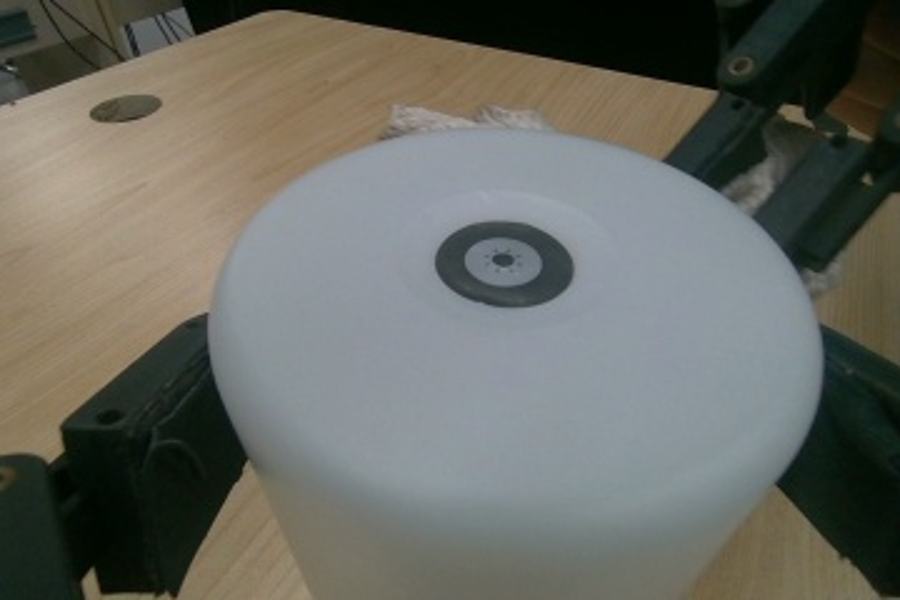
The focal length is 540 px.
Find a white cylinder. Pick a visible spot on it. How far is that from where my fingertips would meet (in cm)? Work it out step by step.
Where the fingertips would meet: at (479, 336), depth: about 11.4 cm
White cylinder: at (516, 331), depth: about 5.8 cm
Ahead = object depth - fingertip depth = 5.8 - 11.4 = -5.6 cm
Right of the fingertips: about -0.1 cm
Down from the fingertips: about -0.4 cm
Total distance = sqrt(ahead^2 + right^2 + down^2) = sqrt((-5.6)^2 + (-0.1)^2 + (-0.4)^2) = 5.6 cm
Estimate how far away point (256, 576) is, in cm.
16.0
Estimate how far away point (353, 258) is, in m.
0.068
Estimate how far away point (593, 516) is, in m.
0.046
